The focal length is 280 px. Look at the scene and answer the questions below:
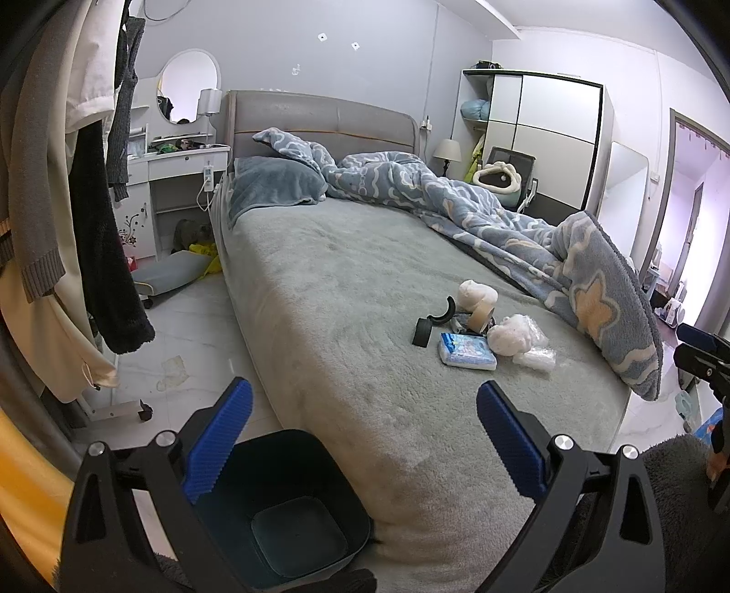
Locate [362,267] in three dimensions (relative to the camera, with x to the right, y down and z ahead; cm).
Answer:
(-0.1, -7.2, 57.1)

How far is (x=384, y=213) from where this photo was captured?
1.037 metres

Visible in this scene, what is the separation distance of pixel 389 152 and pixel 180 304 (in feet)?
5.542

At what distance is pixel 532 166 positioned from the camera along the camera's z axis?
1.801 m

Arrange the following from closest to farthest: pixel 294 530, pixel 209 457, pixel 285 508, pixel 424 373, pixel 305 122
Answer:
pixel 209 457 → pixel 424 373 → pixel 294 530 → pixel 285 508 → pixel 305 122

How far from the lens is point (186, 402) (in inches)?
26.84

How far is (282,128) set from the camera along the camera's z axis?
147.7 centimetres

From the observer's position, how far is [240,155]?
139.7 cm

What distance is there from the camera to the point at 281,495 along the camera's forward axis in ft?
1.536

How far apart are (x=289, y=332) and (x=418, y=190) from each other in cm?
83.4

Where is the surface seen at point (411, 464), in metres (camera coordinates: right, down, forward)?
(0.047, 0.157, 0.236)

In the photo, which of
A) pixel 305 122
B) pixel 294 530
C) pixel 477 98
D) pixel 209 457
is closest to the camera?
pixel 209 457

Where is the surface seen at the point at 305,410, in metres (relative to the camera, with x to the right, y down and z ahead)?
(-0.086, 0.162, 0.394)

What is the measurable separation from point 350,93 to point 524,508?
2.373 m

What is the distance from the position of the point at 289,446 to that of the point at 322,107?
78.07 inches

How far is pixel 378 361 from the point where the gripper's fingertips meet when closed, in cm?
21.7

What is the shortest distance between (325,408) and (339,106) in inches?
79.87

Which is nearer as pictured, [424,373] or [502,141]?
[424,373]

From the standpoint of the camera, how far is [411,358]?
345 millimetres

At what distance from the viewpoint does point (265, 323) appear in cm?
56.3

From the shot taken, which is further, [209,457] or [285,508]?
[285,508]

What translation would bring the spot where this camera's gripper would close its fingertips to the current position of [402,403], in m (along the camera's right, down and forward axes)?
(0.044, 0.075, 0.159)

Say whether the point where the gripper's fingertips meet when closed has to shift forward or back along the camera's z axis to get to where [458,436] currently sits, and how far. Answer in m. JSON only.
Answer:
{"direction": "forward", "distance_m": 0.118}

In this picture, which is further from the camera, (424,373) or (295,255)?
(295,255)

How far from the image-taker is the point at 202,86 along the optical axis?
115.8cm

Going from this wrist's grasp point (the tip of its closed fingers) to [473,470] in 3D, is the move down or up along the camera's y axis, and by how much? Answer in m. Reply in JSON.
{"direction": "down", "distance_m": 0.124}

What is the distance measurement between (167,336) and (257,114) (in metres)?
1.387
